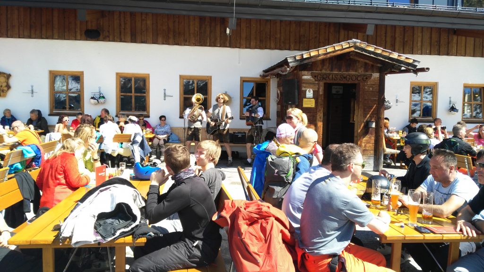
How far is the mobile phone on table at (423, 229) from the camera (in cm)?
289.1
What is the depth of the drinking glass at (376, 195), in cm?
351.6
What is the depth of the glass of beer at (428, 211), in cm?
310.9
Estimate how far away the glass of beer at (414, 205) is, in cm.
302.5
